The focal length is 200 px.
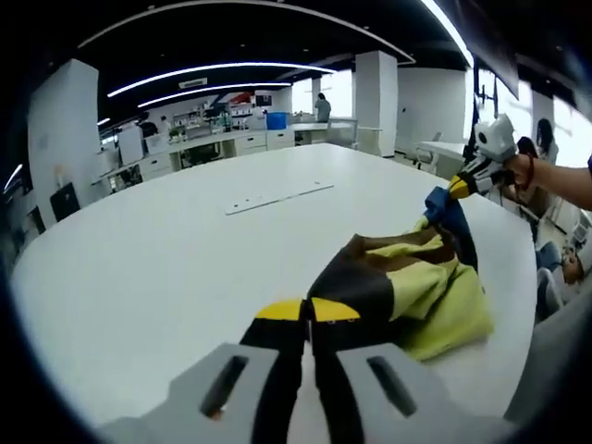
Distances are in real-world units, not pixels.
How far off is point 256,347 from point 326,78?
704.1cm

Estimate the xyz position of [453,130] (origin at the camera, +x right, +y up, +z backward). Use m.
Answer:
(3.538, 2.043, -3.258)

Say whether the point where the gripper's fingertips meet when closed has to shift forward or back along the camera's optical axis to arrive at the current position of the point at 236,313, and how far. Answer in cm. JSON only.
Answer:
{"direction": "forward", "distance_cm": 7.5}

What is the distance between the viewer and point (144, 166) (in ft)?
5.100

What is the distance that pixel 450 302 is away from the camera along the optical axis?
0.146 meters

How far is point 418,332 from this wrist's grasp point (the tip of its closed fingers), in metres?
0.137

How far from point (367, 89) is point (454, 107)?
7.238ft

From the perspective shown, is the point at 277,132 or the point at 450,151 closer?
the point at 450,151

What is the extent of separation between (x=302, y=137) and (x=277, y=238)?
3.283 m

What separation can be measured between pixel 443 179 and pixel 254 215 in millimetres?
702

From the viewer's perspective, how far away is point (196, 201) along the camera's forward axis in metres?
0.475

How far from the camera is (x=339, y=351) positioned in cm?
6.2

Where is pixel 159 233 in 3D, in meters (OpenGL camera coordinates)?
(-0.316, -0.036, -0.341)

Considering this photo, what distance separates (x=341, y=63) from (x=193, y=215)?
6.227 metres

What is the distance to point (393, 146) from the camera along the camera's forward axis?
4.232 meters

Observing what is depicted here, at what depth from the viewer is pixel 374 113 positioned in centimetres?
376.7

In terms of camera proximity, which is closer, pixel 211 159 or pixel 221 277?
pixel 221 277

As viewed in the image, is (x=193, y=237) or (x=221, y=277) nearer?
(x=221, y=277)

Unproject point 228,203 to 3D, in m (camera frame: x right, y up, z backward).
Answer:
(-0.182, 0.032, -0.448)

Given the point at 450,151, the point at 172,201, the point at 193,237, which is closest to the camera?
the point at 193,237

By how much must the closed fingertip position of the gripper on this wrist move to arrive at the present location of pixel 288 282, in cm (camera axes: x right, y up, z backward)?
(-1.8, -3.4, -12.0)

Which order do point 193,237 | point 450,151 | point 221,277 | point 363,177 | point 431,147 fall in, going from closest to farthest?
point 221,277 → point 193,237 → point 363,177 → point 450,151 → point 431,147

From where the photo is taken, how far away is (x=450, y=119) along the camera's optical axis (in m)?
3.234

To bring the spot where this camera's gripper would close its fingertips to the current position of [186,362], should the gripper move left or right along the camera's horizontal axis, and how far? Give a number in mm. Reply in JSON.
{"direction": "left", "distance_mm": 121}

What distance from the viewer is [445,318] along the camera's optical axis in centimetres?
14.0

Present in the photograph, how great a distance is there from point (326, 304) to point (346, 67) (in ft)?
21.088

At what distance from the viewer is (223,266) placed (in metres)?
0.267
